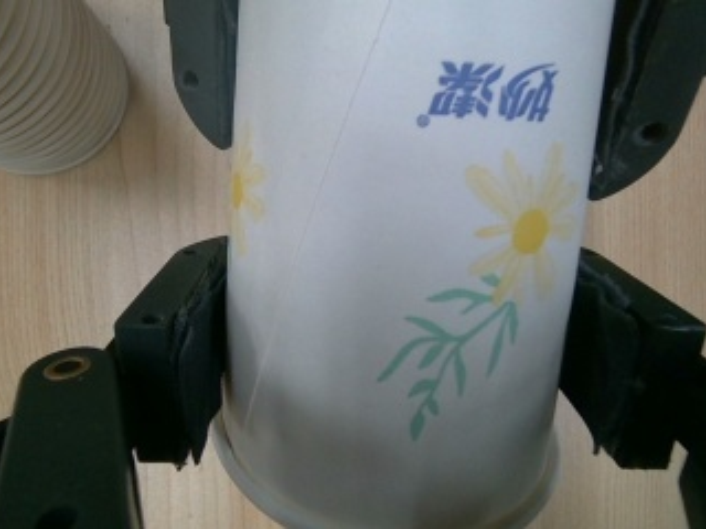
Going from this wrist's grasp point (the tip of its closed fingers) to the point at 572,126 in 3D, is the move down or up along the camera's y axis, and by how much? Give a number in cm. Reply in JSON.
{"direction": "up", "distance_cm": 2.2}

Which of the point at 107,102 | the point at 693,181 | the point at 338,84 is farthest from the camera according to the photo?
the point at 693,181

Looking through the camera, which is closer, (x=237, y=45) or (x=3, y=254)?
(x=237, y=45)

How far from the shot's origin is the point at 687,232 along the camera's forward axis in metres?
0.211

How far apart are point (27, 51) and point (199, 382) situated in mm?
113

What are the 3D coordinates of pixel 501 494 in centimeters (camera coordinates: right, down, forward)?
(2.0, 3.1, 6.4)

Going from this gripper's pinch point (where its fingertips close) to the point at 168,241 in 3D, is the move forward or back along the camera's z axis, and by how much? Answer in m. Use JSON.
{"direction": "forward", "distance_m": 0.076}

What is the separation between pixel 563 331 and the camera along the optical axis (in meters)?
0.066

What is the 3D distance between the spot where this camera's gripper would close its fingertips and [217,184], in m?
0.105

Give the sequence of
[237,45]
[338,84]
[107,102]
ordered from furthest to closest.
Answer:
[107,102] → [237,45] → [338,84]

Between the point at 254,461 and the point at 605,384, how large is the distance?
0.049 metres

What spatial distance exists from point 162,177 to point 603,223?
184 millimetres

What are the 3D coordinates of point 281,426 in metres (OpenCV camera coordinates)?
(-0.009, 0.021, 0.061)

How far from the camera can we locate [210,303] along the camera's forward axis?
0.070 meters

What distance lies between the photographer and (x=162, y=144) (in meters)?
0.188

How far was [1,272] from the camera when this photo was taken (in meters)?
0.182

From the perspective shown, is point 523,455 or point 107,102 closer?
point 523,455

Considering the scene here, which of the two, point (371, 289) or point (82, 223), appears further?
point (82, 223)

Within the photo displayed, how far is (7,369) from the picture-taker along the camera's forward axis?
0.181 meters

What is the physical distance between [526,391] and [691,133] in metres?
0.208

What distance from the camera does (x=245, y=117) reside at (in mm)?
60

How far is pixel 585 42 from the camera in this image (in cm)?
5.4

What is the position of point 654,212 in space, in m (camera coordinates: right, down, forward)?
(0.128, -0.022, 0.209)

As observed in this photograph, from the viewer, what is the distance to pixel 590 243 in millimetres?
206

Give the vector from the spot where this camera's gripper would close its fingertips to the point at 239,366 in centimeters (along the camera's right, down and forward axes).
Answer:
(-2.1, 0.8, -4.6)

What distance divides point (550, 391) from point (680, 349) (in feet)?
0.054

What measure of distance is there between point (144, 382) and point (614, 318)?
0.201 ft
